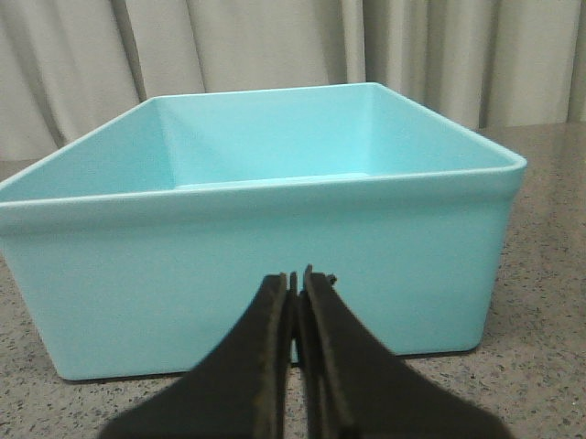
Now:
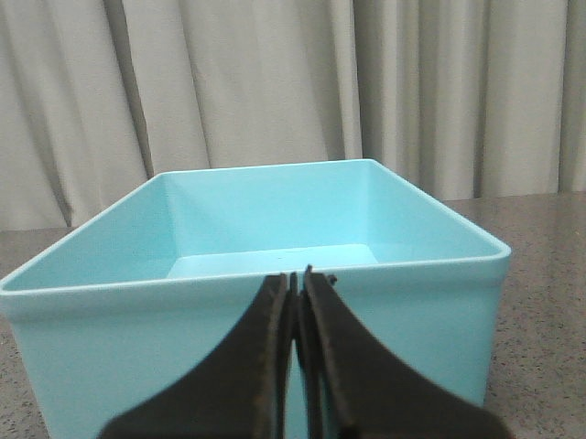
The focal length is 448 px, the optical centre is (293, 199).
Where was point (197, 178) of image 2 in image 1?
[192, 104]
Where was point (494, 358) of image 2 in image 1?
[497, 279]
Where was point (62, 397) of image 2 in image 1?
[58, 312]
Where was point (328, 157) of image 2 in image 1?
[329, 86]
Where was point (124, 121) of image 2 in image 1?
[114, 44]
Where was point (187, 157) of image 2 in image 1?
[182, 85]
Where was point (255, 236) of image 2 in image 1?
[255, 165]
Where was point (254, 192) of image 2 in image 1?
[252, 119]
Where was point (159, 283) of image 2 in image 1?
[152, 196]
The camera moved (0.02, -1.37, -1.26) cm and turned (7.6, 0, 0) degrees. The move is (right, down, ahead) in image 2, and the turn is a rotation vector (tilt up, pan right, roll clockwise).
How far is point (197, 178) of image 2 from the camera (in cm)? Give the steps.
Match in image 1: (192, 104)
Lens distortion: small
Without the rotation = (192, 104) rotated by (-7.6, 0, 0) degrees = (194, 165)
Shift in y = 165 - 178 = -13 px
Pixels from centre = 165 - 199 = -34 px
Depth = (focal length · move down - pixels from centre · move ahead) / shift = (448 · (-1.37) - (-34) · (-1.26)) / (-13) = (-613.76 - 42.84) / (-13) = -656.6 / (-13) = 50.5 cm
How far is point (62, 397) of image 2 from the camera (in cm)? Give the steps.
Match in image 1: (58, 312)
Lens distortion: small
Without the rotation = (58, 312) rotated by (-7.6, 0, 0) degrees = (48, 378)
Shift in y = 378 - 397 = -19 px
Pixels from centre = 378 - 199 = 179 px
Depth = (focal length · move down - pixels from centre · move ahead) / shift = (448 · (-1.37) - 179 · (-1.26)) / (-19) = (-613.76 - (-225.54)) / (-19) = -388.22 / (-19) = 20.4 cm
